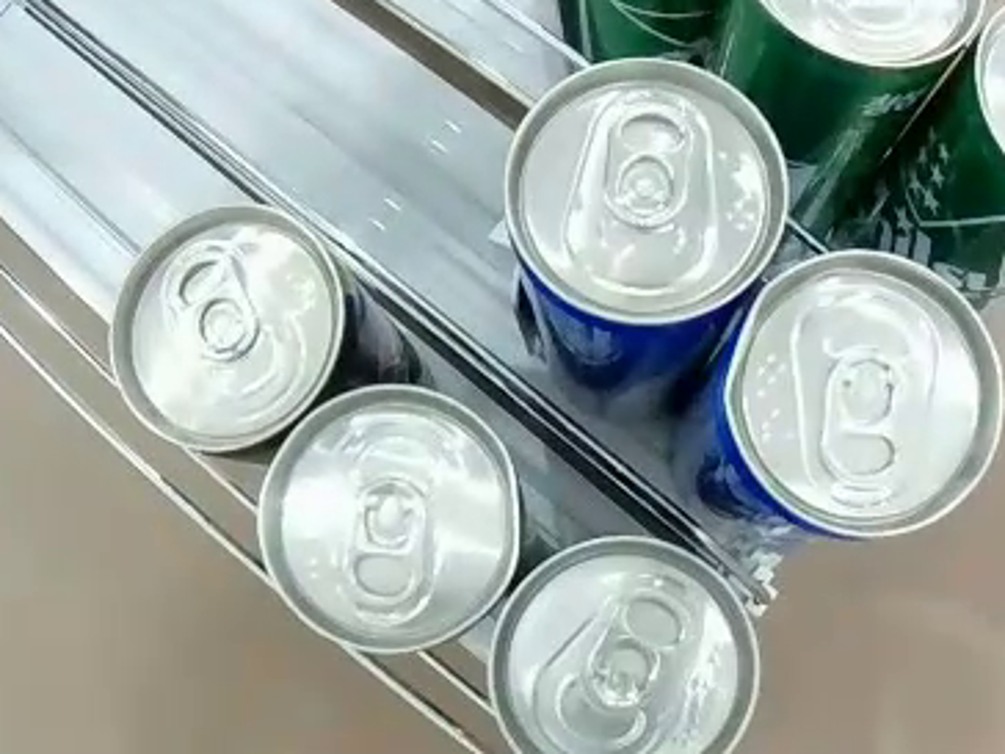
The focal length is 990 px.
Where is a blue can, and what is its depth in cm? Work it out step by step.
Pixel: (647, 175)
Edge pixels: (511, 145), (746, 296)
Size in the image = √((746 − 511)² + (296 − 145)²) = 279 px
Actual size ≈ 5.2 cm
Distance from the camera = focal length × actual size / size in the image = 990 × 5.2 / 279 = 18.5 cm
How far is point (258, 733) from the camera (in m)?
0.318
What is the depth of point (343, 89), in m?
0.314
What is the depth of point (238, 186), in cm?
31.5
